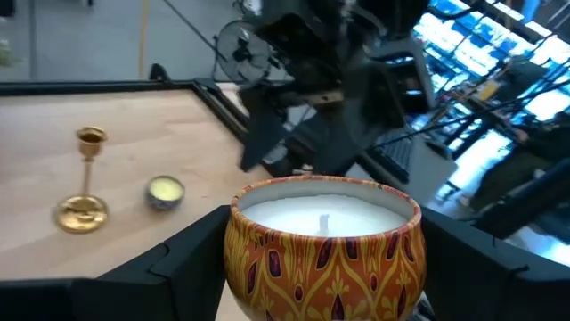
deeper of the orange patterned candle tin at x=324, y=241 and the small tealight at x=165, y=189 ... small tealight
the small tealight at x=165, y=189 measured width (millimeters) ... 60
